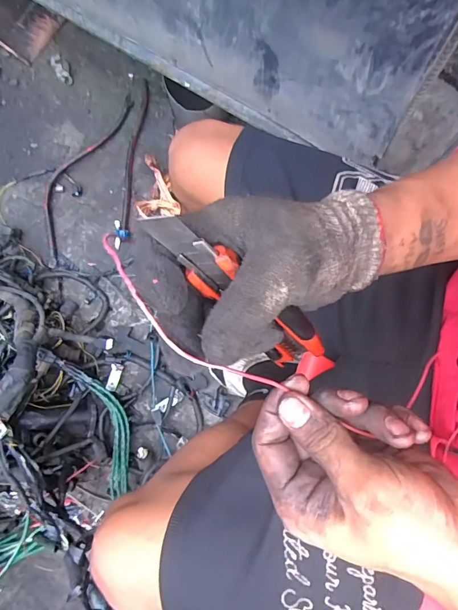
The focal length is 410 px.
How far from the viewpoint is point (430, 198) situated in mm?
262

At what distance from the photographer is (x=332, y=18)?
19.53 inches

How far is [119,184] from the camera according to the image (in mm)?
941

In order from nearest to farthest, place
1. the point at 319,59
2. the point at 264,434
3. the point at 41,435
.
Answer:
the point at 264,434 < the point at 319,59 < the point at 41,435

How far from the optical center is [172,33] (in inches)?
25.36

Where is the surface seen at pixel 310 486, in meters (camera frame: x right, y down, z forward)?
(0.044, 0.097, 0.219)

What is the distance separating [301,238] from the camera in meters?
0.21

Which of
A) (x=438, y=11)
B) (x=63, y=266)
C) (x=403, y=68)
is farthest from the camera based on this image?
(x=63, y=266)

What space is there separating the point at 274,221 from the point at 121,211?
757mm

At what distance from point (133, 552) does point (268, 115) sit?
2.137ft

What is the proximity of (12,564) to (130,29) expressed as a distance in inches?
39.12

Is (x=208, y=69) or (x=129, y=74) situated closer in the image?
(x=208, y=69)

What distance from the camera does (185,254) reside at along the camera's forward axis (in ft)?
0.70

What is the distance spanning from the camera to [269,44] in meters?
0.58

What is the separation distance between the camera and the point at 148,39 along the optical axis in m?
0.68

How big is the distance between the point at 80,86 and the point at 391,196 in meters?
0.94

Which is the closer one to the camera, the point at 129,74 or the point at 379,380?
the point at 379,380

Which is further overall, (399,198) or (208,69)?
(208,69)

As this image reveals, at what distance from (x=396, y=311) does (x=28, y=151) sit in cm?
89.9

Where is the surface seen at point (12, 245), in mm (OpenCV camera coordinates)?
(-443, -122, 838)

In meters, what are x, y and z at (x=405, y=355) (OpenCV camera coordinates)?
(0.164, 0.047, 0.380)

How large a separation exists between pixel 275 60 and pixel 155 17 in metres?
0.20

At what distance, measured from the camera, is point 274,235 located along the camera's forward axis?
8.51 inches
